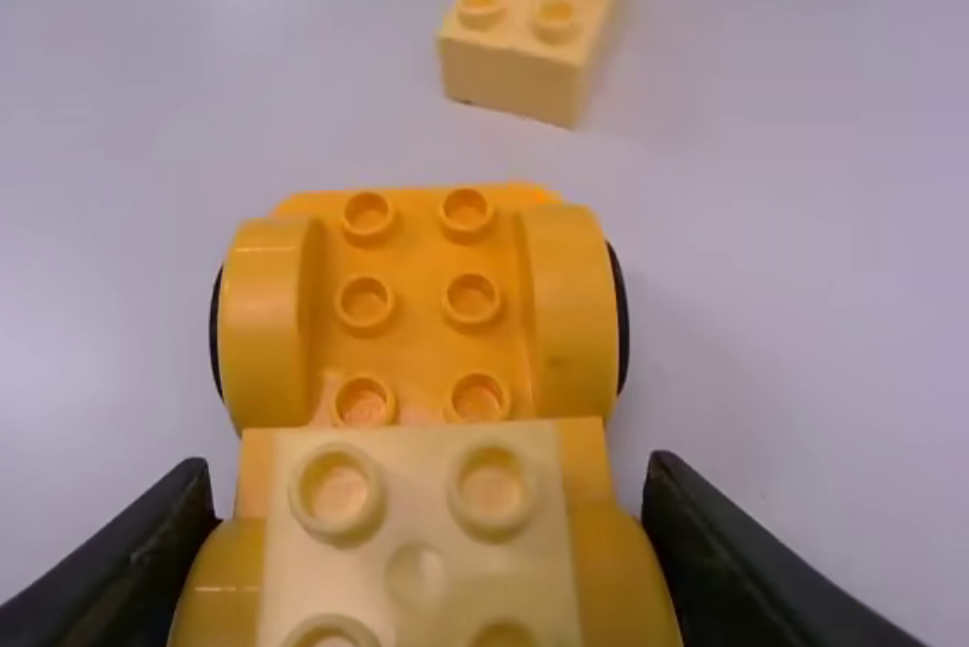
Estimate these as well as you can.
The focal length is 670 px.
1. Up or down in my own frame, to aim at the yellow block near [386, 304]?
Up.
